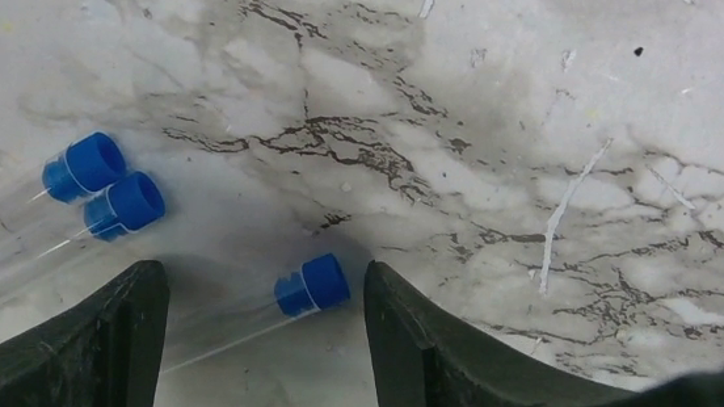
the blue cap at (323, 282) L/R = Right.
